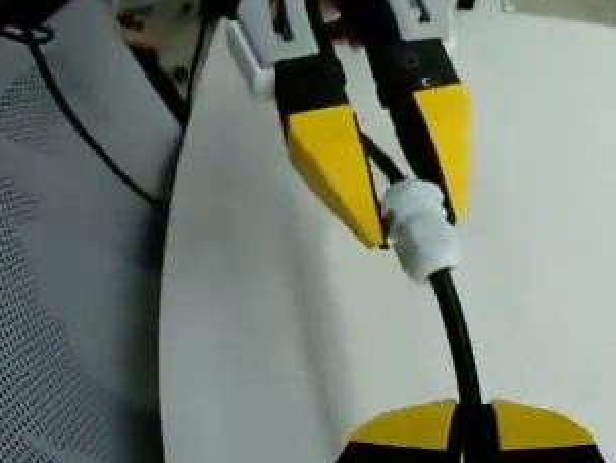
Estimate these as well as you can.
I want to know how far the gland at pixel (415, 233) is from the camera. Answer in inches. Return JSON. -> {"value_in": 5.0}
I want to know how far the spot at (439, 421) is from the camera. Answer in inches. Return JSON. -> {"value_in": 3.5}
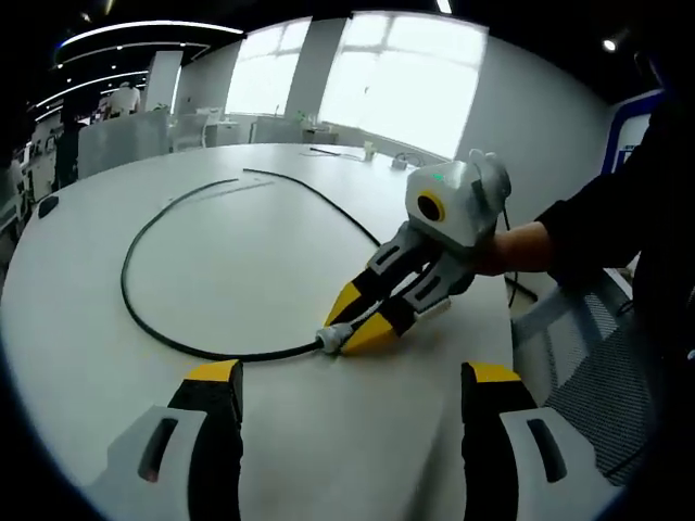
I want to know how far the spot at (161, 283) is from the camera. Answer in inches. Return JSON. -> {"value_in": 7.3}
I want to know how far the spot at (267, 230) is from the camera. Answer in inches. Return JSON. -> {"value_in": 13.0}
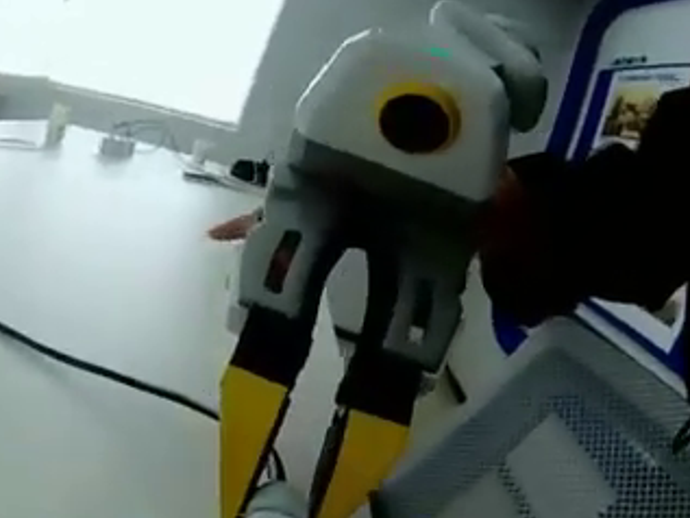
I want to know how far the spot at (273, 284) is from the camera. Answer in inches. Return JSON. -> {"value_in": 6.1}
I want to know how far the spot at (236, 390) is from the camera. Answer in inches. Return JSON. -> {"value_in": 5.1}
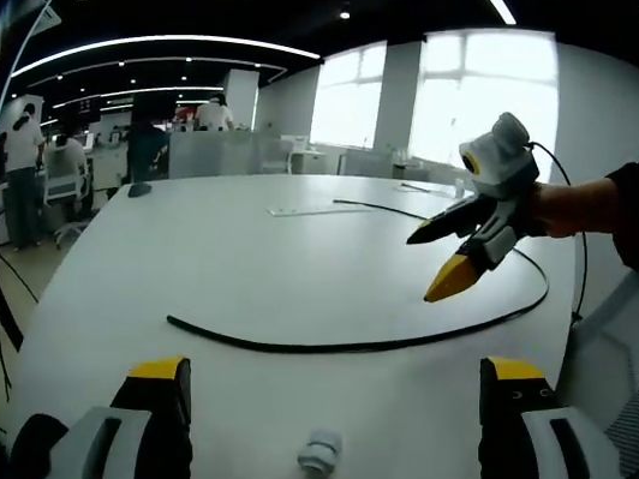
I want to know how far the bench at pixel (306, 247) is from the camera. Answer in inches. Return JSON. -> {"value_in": 16.8}
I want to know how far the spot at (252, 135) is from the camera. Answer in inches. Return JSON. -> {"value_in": 44.2}
